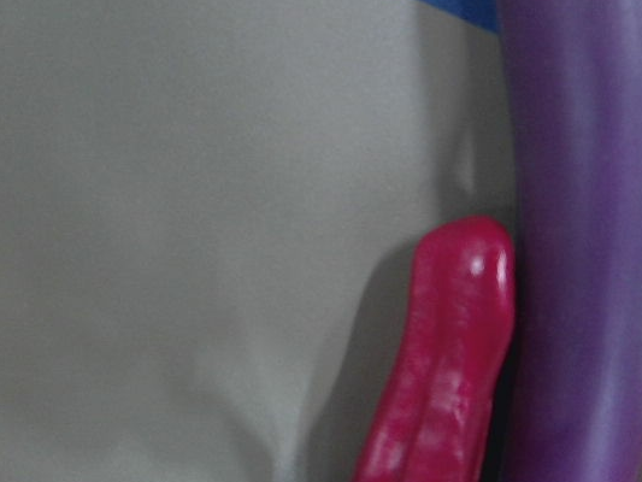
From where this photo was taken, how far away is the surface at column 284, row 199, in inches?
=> Depth: 5.9 in.
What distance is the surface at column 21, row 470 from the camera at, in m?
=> Roughly 0.148 m.
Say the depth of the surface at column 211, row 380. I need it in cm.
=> It's 15.3 cm away.
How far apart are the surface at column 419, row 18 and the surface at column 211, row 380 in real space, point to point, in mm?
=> I get 113 mm.
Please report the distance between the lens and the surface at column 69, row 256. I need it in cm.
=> 14.3 cm, roughly.
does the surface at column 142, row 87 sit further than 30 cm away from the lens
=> no
